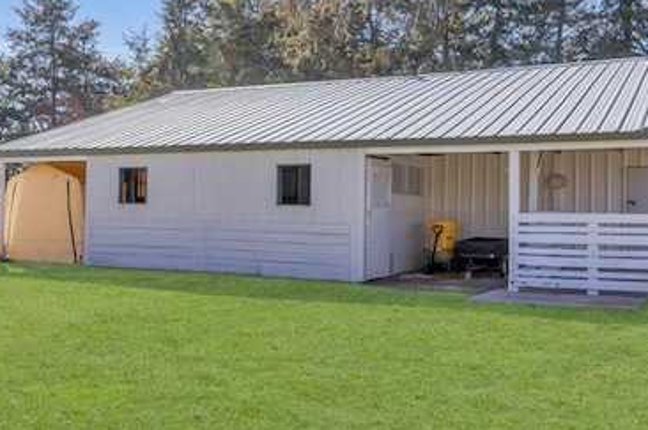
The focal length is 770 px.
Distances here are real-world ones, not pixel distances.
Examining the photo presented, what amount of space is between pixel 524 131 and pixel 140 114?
10064mm

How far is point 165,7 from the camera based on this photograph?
36.5m

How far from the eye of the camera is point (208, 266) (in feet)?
45.4

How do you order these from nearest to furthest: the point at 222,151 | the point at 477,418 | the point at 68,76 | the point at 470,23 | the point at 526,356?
the point at 477,418 < the point at 526,356 < the point at 222,151 < the point at 470,23 < the point at 68,76

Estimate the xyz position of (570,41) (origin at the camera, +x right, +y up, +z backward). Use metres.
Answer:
(8.71, 6.13, -27.11)

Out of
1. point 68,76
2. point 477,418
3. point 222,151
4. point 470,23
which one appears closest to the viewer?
point 477,418

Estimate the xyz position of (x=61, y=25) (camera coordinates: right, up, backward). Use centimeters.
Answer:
(-1234, 890, -3593)

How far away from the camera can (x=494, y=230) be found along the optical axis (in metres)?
14.8

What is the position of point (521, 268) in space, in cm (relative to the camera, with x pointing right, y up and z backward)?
(281, -75, -1105)

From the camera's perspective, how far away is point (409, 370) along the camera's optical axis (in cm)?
626

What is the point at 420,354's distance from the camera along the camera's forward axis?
679 cm

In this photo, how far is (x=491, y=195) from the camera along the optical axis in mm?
14885

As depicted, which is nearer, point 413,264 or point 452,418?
point 452,418

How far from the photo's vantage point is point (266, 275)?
1323cm

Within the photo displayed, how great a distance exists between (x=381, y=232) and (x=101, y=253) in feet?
18.5

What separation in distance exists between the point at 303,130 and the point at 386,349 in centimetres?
693

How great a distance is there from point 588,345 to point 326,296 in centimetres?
405

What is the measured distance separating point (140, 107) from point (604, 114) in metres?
11.7

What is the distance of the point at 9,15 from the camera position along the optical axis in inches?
1399

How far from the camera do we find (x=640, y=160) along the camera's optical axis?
13.2 m

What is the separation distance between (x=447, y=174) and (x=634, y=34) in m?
14.7

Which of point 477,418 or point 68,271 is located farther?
point 68,271

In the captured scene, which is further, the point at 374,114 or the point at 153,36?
the point at 153,36
